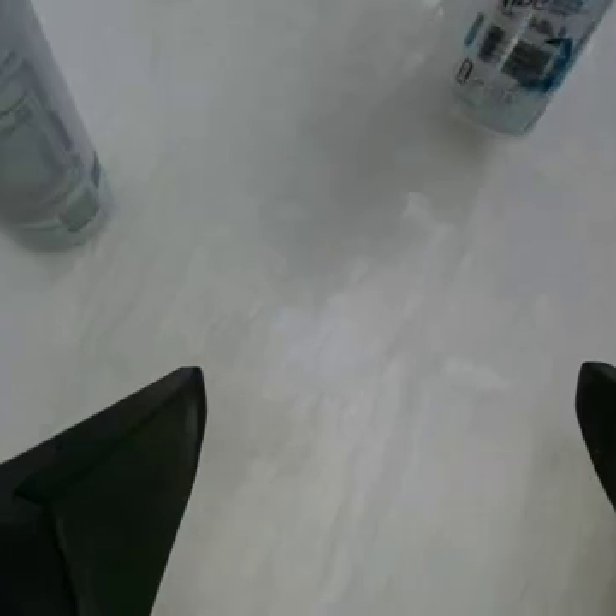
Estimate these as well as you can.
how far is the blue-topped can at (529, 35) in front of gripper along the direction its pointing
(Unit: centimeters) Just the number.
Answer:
20.7
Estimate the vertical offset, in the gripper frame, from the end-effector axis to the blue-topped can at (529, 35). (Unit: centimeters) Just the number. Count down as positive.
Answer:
-8.6
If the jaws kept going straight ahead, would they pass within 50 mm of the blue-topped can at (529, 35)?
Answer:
No.
